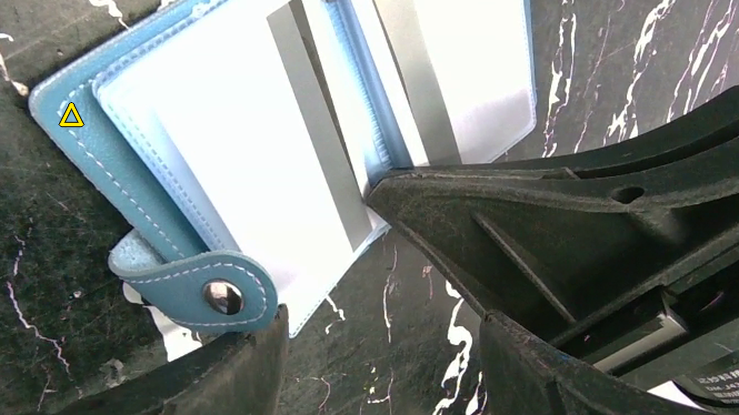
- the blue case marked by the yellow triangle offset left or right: Left 6.3 centimetres.
